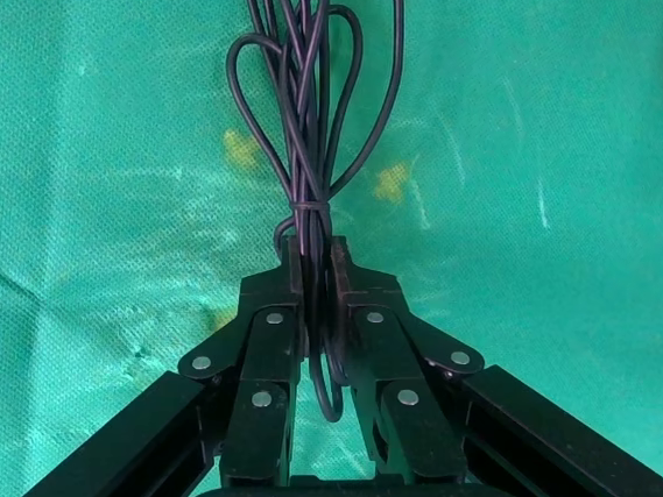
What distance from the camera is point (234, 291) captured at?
0.17m

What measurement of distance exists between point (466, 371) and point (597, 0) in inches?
6.88

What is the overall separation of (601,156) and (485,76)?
6.8 centimetres

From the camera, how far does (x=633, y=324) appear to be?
23.9cm

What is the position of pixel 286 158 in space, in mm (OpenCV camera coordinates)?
(-15, -29, 161)

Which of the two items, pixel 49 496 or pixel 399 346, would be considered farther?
pixel 399 346

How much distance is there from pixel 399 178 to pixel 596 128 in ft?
0.30

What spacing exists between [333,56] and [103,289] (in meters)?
0.10

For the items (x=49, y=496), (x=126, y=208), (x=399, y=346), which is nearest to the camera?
(x=49, y=496)

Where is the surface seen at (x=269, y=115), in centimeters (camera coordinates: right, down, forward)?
(-2.0, -4.2, 15.9)

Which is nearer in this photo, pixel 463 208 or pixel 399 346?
pixel 399 346

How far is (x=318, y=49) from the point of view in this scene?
14.1cm

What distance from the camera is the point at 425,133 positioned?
183 mm

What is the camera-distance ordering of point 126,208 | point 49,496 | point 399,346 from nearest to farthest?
1. point 49,496
2. point 399,346
3. point 126,208

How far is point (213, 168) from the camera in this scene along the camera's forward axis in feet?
0.51

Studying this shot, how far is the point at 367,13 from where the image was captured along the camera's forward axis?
167 mm

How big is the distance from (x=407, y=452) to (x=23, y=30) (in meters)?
0.14

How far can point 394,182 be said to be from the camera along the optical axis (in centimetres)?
18.2

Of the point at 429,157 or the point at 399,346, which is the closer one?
the point at 399,346

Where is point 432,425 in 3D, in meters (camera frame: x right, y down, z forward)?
(0.016, 0.029, 0.085)

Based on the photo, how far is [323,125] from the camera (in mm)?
151

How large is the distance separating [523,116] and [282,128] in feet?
0.32

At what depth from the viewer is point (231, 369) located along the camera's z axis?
100 millimetres
